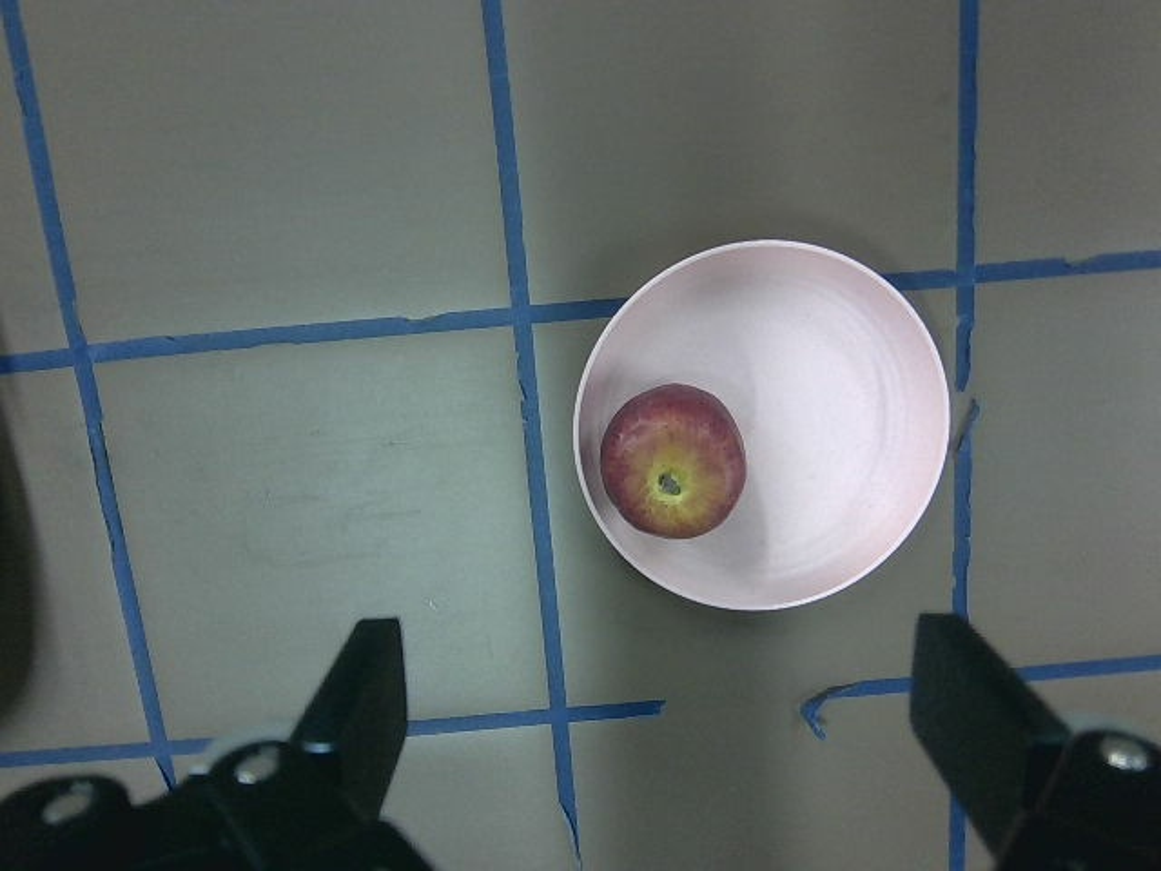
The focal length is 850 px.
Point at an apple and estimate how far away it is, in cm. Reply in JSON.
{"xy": [672, 445], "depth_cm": 39.6}
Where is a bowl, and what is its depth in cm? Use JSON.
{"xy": [824, 367], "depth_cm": 46.0}
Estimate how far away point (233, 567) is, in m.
0.481
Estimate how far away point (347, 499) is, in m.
0.474
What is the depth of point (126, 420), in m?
0.462
